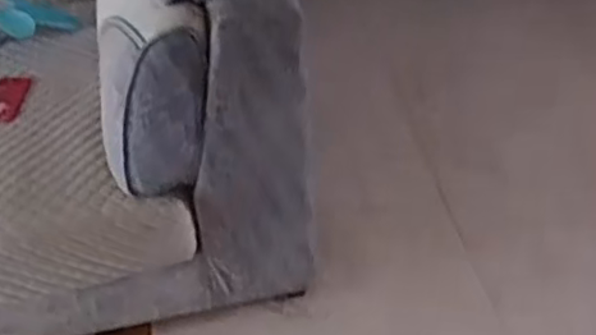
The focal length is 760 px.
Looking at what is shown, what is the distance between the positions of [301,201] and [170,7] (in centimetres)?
50.6

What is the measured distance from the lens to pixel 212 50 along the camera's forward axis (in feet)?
4.182

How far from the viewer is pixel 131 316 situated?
1.650 metres

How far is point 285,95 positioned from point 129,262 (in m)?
0.459

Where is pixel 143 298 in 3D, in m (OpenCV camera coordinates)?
(-0.328, 0.279, 1.617)

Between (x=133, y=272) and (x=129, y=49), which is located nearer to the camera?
(x=129, y=49)

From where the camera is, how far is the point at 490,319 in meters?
1.939

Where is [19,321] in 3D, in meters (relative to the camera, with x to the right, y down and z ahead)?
(-0.572, 0.317, 1.566)

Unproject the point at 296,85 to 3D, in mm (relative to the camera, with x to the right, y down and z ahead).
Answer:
(-3, -151, 1390)

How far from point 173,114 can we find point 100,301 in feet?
1.562

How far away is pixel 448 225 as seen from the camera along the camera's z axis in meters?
1.997

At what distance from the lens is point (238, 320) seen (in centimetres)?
171.8

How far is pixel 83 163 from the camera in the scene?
1.494 m

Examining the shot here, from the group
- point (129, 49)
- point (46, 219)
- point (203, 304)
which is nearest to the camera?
point (129, 49)

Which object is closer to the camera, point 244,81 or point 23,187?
point 244,81

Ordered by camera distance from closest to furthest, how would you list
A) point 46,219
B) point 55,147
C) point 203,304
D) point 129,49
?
point 129,49
point 46,219
point 55,147
point 203,304

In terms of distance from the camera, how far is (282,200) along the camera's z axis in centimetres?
157.3

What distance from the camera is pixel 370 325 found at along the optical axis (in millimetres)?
1789

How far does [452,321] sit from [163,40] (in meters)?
1.068

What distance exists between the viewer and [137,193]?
144.5 centimetres

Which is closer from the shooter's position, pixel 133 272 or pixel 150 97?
pixel 150 97

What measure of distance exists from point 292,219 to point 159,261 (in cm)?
29.0

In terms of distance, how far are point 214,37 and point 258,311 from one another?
71.7 centimetres
